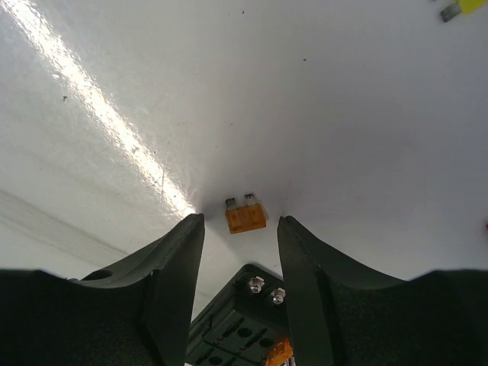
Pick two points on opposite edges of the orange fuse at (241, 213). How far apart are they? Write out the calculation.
Real size ≈ 2.0 cm
Opposite edges: (226, 217), (263, 209)
Size in pixels = √((263 - 226)² + (217 - 209)²) = 38 px
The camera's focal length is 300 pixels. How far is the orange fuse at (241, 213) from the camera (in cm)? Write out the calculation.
Distance = focal length × real size / size in pixels = 300 × 2.0 / 38 = 15.8 cm
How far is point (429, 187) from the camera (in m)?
0.146
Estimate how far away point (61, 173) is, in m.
0.146
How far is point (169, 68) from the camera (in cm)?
12.3
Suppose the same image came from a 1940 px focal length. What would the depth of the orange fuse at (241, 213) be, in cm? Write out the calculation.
Distance = focal length × real size / size in pixels = 1940 × 2.0 / 38 = 102.1 cm
